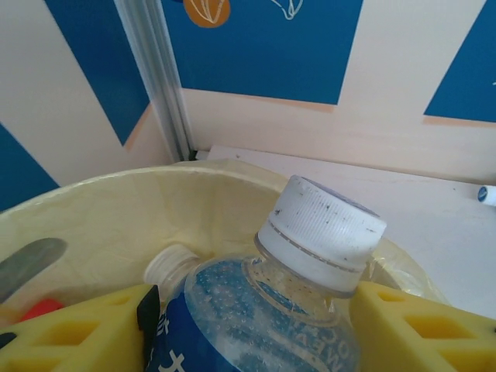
<question>Would the part of the pale-yellow bin at (116, 190) be in the half of this photo touching the neighbouring image if the neighbour went on the left?</question>
<answer>Yes.</answer>
<question>Suppose the pale-yellow bin at (116, 190) gets flicked horizontally so it crosses the whole picture before leaving. Does it go right or left?</question>
<answer>Right.</answer>
